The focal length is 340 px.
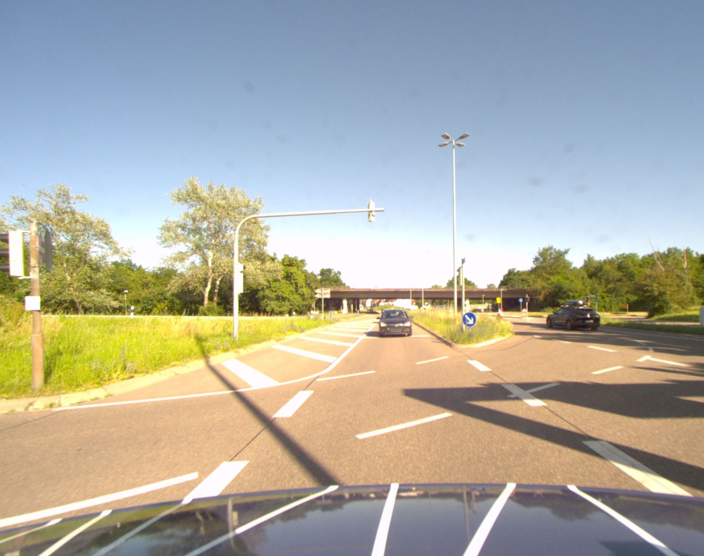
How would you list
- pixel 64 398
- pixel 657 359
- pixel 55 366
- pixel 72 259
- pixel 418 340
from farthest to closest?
pixel 72 259 → pixel 418 340 → pixel 657 359 → pixel 55 366 → pixel 64 398

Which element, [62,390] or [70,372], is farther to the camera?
[70,372]

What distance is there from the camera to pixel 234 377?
8984mm

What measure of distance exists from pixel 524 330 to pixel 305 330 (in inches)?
559

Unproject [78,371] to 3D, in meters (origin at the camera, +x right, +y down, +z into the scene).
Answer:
(-5.64, 2.01, 7.86)

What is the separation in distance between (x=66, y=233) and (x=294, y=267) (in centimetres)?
2807

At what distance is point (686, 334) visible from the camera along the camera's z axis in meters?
18.4

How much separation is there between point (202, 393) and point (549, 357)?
9.22 m

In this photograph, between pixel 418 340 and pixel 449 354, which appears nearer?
pixel 449 354

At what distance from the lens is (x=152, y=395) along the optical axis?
24.5ft

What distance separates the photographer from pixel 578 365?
824cm

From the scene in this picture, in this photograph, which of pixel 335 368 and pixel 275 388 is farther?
pixel 335 368

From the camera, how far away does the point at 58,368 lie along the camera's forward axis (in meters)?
7.88

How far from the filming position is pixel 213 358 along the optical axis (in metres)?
11.4

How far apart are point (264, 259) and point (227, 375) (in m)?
41.2

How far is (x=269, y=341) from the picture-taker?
16.3m

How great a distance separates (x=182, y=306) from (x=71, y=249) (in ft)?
68.7

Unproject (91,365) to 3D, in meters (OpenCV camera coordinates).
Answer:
(-6.08, 2.14, 8.88)

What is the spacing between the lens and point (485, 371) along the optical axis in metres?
7.89

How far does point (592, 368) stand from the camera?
7808 millimetres

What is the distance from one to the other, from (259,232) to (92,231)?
1706cm

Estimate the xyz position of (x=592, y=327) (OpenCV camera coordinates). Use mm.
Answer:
(15009, 3042, 19426)

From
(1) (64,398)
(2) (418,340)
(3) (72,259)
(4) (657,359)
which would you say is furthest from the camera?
(3) (72,259)
